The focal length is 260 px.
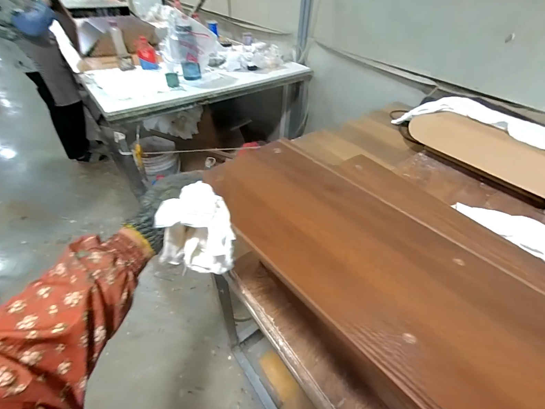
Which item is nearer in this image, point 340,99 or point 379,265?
point 379,265

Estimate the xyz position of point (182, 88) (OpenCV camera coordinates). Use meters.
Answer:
(-0.431, -0.560, 1.226)

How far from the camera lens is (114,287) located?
0.279 m

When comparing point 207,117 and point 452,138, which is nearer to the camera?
point 452,138

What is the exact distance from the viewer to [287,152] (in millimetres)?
461

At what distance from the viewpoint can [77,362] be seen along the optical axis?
0.251 meters

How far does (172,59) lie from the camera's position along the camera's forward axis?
4.138 feet

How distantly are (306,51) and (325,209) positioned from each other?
153.9 centimetres

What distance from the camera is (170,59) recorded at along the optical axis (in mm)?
1262

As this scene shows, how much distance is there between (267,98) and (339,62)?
2.732 ft

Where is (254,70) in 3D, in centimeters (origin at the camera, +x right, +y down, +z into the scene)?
(-10.8, -78.5, 149.6)

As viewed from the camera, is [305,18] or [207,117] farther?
[207,117]

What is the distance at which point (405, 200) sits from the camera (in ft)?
1.268

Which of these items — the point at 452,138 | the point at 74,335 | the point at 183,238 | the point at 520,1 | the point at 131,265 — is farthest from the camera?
the point at 520,1

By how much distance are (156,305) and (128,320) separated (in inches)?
5.41

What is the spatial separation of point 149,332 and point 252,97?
1831 millimetres

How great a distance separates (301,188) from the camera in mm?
391

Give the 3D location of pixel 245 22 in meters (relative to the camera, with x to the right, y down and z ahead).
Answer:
(-0.198, -1.338, 1.872)

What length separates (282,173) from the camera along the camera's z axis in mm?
417

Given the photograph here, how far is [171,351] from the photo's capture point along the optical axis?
1233 mm

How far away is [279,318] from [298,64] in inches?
62.13

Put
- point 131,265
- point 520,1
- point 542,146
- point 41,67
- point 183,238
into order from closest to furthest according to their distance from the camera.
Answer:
point 131,265 < point 183,238 < point 542,146 < point 520,1 < point 41,67

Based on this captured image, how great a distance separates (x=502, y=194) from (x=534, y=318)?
0.654m
